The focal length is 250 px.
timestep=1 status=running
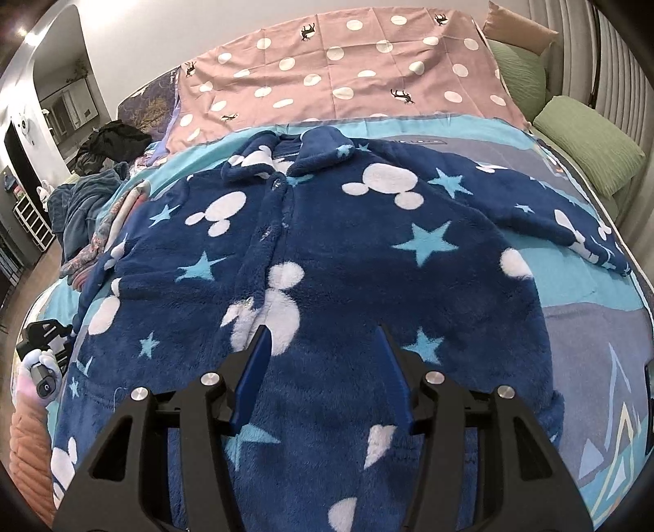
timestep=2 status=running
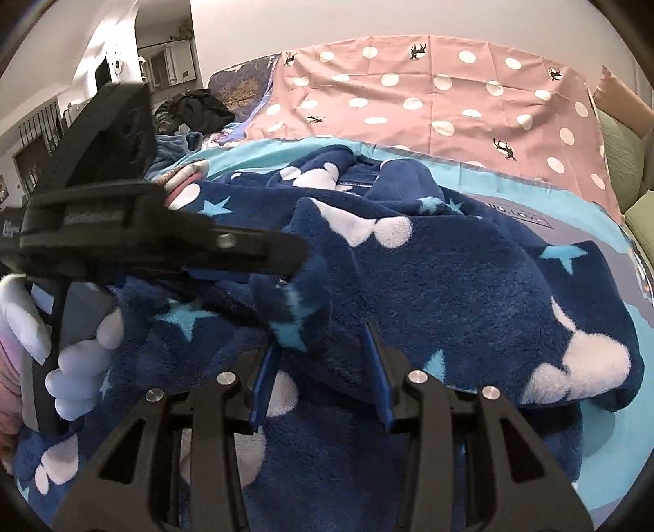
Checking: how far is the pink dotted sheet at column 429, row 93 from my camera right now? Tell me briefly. Close to 0.692 m.
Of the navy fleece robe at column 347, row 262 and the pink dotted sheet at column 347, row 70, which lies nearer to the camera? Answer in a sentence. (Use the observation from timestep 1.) The nearer one is the navy fleece robe.
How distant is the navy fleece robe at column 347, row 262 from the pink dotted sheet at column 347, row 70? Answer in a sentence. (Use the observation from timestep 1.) They're about 0.929 m apart.
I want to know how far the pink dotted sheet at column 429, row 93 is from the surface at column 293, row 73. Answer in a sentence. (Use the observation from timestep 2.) The distance is about 0.624 m.
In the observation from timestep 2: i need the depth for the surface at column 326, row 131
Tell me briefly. Estimated at 0.659 m.
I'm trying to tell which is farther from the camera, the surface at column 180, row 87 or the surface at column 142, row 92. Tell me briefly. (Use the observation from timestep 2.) the surface at column 180, row 87
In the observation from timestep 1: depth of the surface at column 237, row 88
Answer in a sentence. That's 0.828 m.
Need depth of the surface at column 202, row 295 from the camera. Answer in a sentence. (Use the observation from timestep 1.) The camera is 0.198 m from the surface at column 202, row 295.
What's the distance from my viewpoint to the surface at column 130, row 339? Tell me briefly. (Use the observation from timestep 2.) Somewhere near 0.140 m.
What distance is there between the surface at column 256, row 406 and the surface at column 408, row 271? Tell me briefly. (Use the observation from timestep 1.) About 0.140 m.
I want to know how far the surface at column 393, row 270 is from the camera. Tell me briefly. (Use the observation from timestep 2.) Somewhere near 0.147 m.
